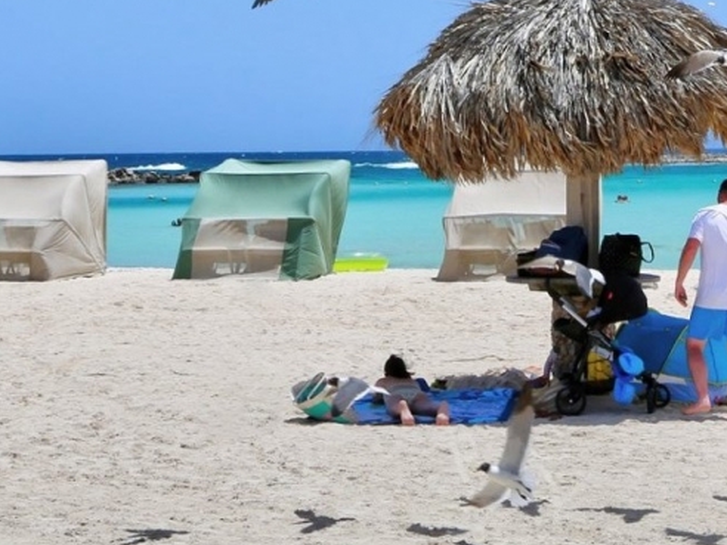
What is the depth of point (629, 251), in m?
10.922
